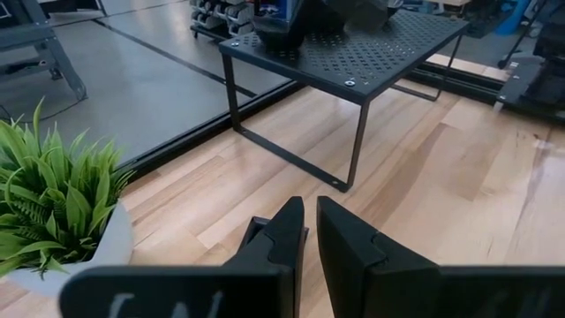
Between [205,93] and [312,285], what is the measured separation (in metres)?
2.283

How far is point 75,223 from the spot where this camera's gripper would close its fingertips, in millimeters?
183

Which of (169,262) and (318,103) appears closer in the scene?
(169,262)

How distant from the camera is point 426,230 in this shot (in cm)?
31.2

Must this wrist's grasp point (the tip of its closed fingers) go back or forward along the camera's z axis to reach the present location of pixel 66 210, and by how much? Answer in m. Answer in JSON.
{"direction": "forward", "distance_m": 0.083}

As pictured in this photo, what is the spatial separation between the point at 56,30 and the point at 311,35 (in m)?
4.616

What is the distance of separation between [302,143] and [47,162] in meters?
0.308

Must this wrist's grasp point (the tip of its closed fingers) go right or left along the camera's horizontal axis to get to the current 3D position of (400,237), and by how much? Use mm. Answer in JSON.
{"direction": "right", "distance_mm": 114}

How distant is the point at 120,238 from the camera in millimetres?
256

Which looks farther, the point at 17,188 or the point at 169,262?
the point at 169,262

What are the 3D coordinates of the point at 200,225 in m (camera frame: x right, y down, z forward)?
(-0.094, 0.071, 0.318)

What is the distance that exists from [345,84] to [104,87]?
2.729 meters

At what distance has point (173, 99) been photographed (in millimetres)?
2271

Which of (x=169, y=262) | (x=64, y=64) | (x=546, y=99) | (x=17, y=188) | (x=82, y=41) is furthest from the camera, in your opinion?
(x=82, y=41)

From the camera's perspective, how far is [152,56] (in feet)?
9.689

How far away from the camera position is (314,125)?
1.534 ft

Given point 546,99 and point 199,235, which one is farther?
point 546,99

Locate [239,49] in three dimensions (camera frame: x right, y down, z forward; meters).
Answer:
(-0.057, -0.142, 0.358)

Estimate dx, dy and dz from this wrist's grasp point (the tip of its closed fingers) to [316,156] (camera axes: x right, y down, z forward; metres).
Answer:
(0.035, -0.026, 0.298)

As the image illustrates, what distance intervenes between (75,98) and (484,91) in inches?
105.34

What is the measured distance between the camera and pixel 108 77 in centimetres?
258.5

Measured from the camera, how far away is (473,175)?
14.79 inches

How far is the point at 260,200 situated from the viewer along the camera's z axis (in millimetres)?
346

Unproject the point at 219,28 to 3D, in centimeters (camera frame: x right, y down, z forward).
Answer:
(-73.4, -149.3, 319.2)

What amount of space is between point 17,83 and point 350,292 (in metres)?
3.319

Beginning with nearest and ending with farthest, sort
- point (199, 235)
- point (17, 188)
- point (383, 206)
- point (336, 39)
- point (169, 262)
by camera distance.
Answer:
point (17, 188), point (169, 262), point (199, 235), point (383, 206), point (336, 39)

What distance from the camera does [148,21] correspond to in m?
3.835
